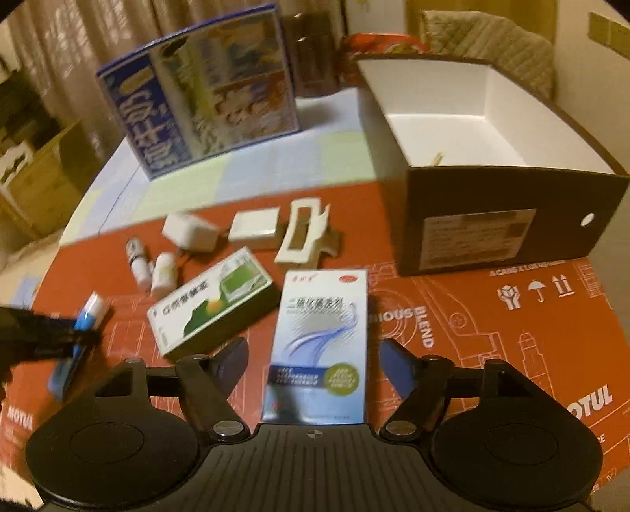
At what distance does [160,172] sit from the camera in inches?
17.29

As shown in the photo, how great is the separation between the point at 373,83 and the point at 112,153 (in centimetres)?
180.1

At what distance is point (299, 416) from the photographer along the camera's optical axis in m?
0.167

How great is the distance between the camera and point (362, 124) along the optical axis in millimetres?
412

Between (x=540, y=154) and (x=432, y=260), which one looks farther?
(x=540, y=154)

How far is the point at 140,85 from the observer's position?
0.309 m

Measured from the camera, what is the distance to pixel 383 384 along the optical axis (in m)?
0.207

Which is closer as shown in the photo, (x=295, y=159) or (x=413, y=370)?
(x=413, y=370)

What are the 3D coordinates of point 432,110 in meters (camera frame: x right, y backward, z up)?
(0.208, -0.432, 0.285)

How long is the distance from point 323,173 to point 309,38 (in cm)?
33.1

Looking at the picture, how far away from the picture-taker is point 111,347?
258 millimetres

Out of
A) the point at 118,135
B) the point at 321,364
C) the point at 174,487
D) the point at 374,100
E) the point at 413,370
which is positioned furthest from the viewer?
the point at 118,135

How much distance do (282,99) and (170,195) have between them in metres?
0.226

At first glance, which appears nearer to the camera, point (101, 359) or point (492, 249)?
point (492, 249)

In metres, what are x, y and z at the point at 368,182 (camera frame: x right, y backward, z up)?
(0.068, -0.352, 0.113)

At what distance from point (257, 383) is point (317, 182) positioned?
25.2 cm

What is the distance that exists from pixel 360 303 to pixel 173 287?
0.189m

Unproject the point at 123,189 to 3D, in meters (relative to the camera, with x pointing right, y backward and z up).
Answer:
(-0.354, -0.450, 0.155)

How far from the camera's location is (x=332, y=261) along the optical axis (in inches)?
11.20

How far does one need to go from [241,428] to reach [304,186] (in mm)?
335

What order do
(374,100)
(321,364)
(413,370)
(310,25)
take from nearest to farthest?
1. (413,370)
2. (321,364)
3. (374,100)
4. (310,25)

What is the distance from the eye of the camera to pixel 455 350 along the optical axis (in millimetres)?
211

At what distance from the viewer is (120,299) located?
0.976 feet
